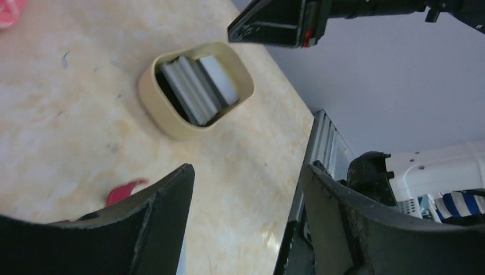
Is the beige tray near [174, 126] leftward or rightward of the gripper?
left
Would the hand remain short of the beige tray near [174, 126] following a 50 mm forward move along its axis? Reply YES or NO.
YES
